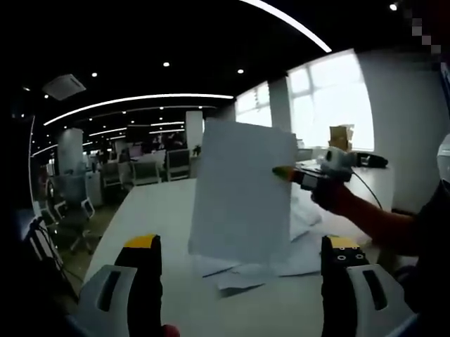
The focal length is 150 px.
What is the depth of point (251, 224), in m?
0.285
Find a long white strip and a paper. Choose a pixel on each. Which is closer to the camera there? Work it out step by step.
Long white strip: at (159, 95), depth ≈ 325.9 cm
Paper: at (242, 201), depth ≈ 29.1 cm
Compare the depths: 29.1 < 325.9
Answer: paper
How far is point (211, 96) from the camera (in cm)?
409.1
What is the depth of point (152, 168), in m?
2.097
